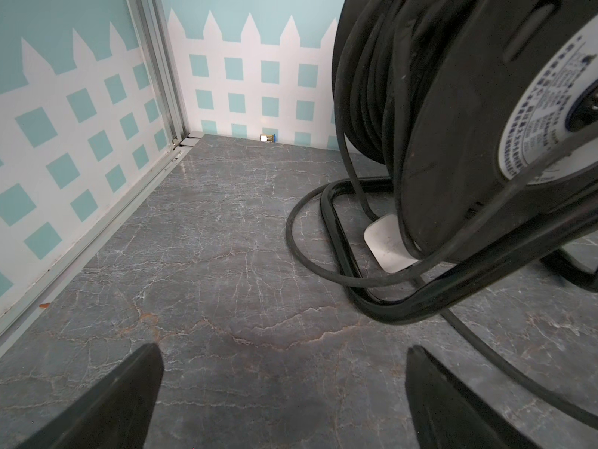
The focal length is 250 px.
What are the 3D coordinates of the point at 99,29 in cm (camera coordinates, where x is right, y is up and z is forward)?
(-23.9, 21.8, 27.7)

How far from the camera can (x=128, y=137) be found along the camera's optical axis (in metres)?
0.345

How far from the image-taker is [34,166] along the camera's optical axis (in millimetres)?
230

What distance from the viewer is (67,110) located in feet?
0.834

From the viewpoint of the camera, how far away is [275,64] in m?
0.367

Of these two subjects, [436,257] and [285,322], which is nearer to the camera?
[436,257]

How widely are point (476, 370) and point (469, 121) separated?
169 mm

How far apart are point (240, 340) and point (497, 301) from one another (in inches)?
8.88

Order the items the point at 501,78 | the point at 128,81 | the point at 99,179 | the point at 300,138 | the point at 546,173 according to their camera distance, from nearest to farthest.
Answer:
the point at 501,78, the point at 546,173, the point at 99,179, the point at 128,81, the point at 300,138

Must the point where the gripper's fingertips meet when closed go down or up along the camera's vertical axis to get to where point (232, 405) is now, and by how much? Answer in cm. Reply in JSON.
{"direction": "down", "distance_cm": 6.3}

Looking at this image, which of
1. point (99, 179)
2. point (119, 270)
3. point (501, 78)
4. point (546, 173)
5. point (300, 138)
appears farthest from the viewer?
point (300, 138)

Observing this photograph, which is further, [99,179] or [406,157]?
[99,179]

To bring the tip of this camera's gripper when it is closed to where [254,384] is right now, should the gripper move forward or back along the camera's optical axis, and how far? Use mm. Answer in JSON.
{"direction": "forward", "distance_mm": 78}

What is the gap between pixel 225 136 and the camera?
0.450 metres

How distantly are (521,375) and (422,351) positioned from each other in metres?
0.159

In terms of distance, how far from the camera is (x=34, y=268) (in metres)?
0.243

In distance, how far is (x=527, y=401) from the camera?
185mm

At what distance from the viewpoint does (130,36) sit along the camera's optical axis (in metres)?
0.322

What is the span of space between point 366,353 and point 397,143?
145 mm

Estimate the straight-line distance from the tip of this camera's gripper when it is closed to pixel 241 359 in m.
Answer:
0.105

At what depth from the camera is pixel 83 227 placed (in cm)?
29.5

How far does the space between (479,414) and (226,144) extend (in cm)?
39.7

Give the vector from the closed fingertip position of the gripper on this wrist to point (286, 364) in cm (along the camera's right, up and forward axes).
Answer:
(-0.3, -4.7, 8.8)

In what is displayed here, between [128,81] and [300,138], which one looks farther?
[300,138]

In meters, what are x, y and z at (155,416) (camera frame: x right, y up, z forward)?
(-0.092, -0.114, 0.155)

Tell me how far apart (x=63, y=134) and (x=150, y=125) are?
14.6 cm

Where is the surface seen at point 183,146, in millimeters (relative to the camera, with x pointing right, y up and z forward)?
(-203, 128, 422)
